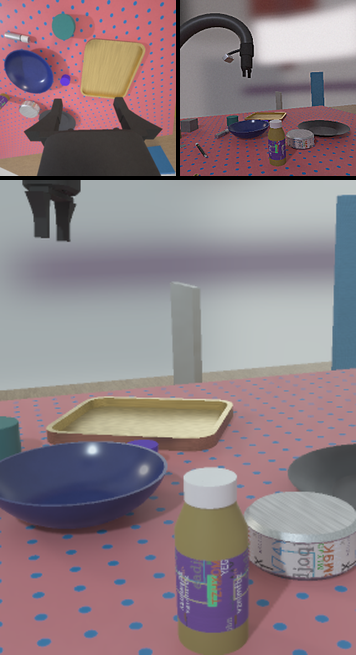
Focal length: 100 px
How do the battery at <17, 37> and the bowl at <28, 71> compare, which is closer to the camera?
The battery.
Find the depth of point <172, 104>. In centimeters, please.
45.3 cm.
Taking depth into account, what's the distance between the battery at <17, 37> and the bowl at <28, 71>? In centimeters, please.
11.6 cm.
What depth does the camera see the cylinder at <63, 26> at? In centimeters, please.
24.0 cm.
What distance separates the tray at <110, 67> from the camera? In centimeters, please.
34.8 cm.
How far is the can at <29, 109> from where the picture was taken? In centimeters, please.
41.6 cm.
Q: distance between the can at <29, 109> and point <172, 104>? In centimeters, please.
59.9 cm.
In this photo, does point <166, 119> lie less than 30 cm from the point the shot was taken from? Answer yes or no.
No.
